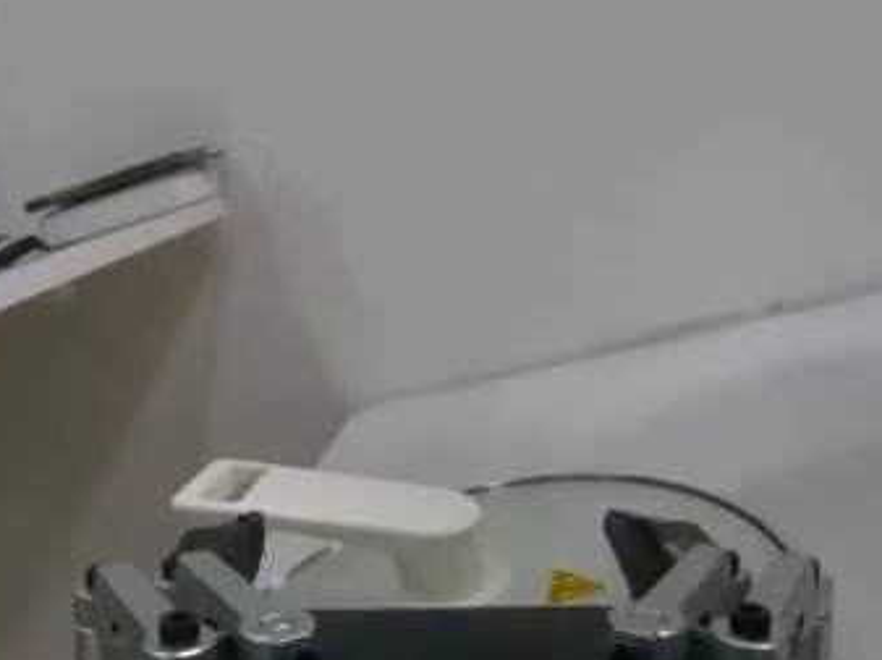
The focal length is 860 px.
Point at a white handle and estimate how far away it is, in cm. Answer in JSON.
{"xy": [412, 519], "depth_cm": 35.8}
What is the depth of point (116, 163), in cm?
74.7
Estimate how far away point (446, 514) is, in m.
0.360
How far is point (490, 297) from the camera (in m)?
0.706
